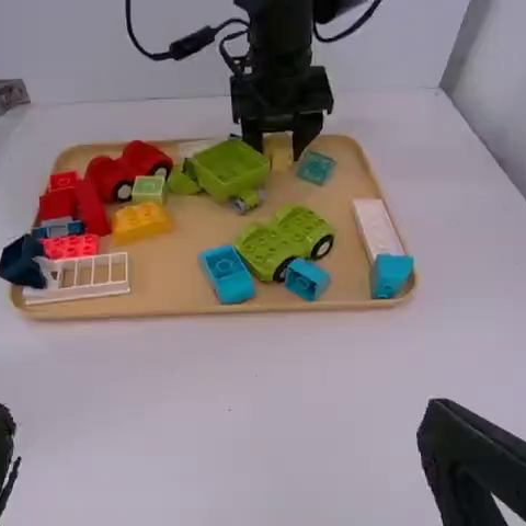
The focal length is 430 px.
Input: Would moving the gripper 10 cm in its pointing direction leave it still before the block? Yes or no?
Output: Yes.
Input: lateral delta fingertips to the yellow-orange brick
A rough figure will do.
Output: 8 cm left.
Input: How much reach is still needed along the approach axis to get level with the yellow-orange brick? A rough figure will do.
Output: About 34 cm.
